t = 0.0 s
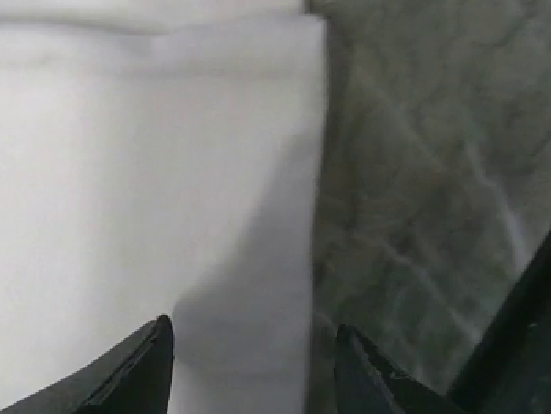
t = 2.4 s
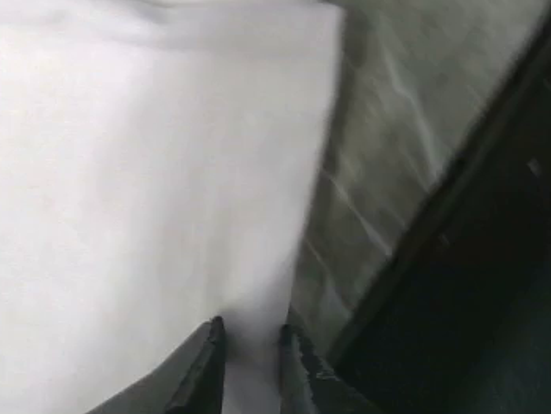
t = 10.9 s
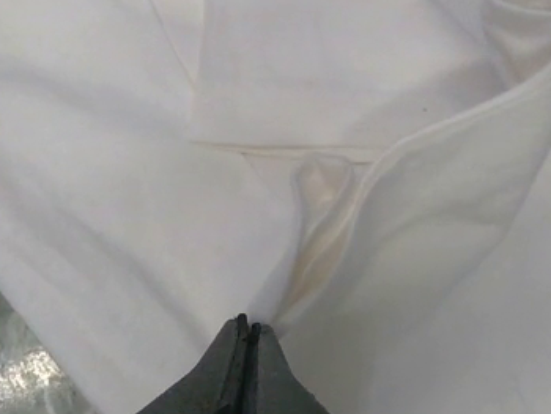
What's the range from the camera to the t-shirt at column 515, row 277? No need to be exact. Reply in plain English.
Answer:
The distance between the lens and the t-shirt at column 515, row 277 is 22 cm.
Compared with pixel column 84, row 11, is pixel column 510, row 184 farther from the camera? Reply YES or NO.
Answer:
NO
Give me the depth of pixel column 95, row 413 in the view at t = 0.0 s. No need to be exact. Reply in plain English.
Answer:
The estimated depth of pixel column 95, row 413 in the view at t = 0.0 s from the camera is 9 cm.
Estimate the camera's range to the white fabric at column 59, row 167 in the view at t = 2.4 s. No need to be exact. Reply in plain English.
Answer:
The white fabric at column 59, row 167 in the view at t = 2.4 s has a depth from the camera of 15 cm.
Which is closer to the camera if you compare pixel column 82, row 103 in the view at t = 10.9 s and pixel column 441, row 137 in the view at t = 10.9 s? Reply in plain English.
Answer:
From the camera's viewpoint, the closer of pixel column 82, row 103 in the view at t = 10.9 s and pixel column 441, row 137 in the view at t = 10.9 s is pixel column 441, row 137 in the view at t = 10.9 s.
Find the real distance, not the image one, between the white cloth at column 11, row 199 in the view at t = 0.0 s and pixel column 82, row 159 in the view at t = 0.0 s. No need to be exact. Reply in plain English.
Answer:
The straight-line distance between the white cloth at column 11, row 199 in the view at t = 0.0 s and pixel column 82, row 159 in the view at t = 0.0 s is 2 cm.
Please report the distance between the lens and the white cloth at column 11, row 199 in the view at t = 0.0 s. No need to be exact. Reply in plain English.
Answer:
From the lens, the white cloth at column 11, row 199 in the view at t = 0.0 s is about 16 cm away.
